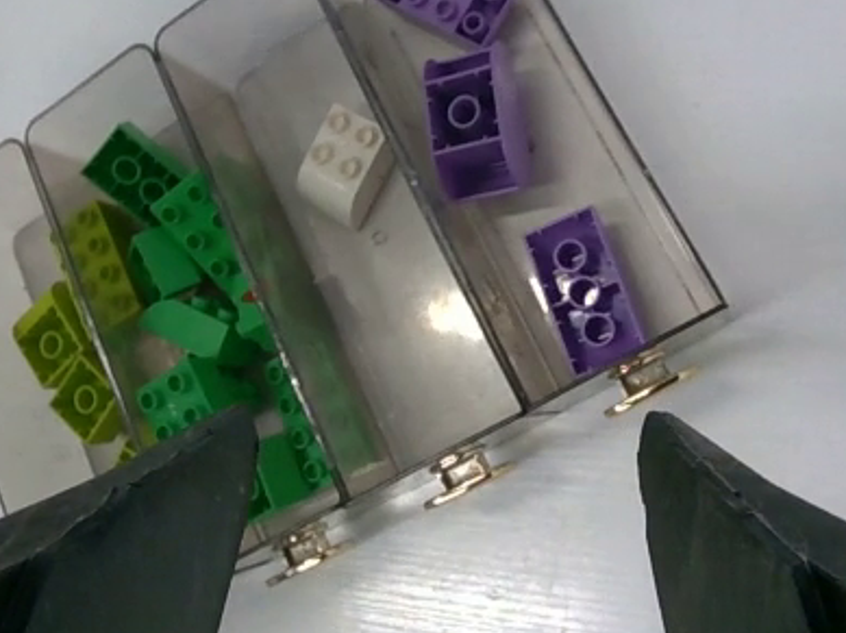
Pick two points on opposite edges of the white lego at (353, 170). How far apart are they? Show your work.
True size: about 3.6 cm
Edge pixels: (311, 148), (382, 186)
Size in pixels = sqrt((382 - 311)^2 + (186 - 148)^2) = 81 px
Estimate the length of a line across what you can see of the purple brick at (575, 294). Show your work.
True size: about 3.1 cm
Edge pixels: (549, 305), (620, 278)
Size in pixels = sqrt((620 - 549)^2 + (305 - 278)^2) = 76 px
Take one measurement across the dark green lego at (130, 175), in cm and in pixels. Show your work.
True size: about 3.6 cm
Edge pixels: (113, 199), (156, 143)
Size in pixels = sqrt((156 - 113)^2 + (199 - 143)^2) = 71 px
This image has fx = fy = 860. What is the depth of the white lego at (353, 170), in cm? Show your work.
Distance from the camera = focal length * true size / size in pixels = 860 * 3.6 / 81 = 38.2 cm
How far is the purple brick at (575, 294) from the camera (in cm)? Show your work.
Distance from the camera = focal length * true size / size in pixels = 860 * 3.1 / 76 = 35.1 cm
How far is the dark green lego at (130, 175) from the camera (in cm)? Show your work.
Distance from the camera = focal length * true size / size in pixels = 860 * 3.6 / 71 = 43.6 cm
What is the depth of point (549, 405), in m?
0.311
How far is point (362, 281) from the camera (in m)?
0.399
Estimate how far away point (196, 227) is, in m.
0.389
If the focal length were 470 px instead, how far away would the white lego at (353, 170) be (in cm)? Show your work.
Distance from the camera = focal length * true size / size in pixels = 470 * 3.6 / 81 = 20.9 cm
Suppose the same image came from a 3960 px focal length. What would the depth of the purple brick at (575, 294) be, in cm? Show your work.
Distance from the camera = focal length * true size / size in pixels = 3960 * 3.1 / 76 = 161.5 cm
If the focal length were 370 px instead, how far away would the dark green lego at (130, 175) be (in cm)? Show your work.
Distance from the camera = focal length * true size / size in pixels = 370 * 3.6 / 71 = 18.8 cm
